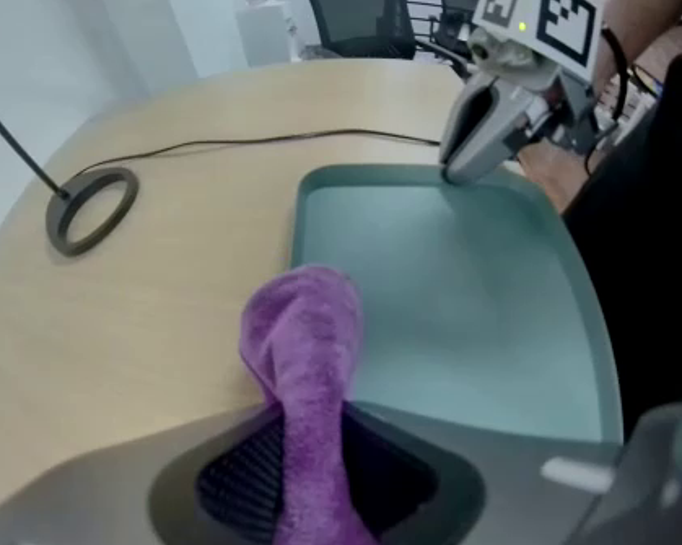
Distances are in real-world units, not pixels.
The distance from the point at x=415, y=207 to the point at x=119, y=181 is 35.0 cm.
The 3D distance between the point at x=497, y=404 and the point at x=267, y=360 comes to 14.2 cm.
Between the point at x=267, y=360 and the point at x=415, y=207, the one more in the foreground is the point at x=267, y=360.
From the point at x=288, y=194 to the point at x=140, y=114 it is 42.9 cm.
The distance from the camera to the point at x=445, y=402 is 13.3 cm.
Subtracting the depth of the point at x=119, y=181 from that of the point at x=140, y=114 gives 10.3 cm.
In camera coordinates, the point at x=497, y=404 has a depth of 13.3 cm.
The depth of the point at x=288, y=194 is 20.9 cm.
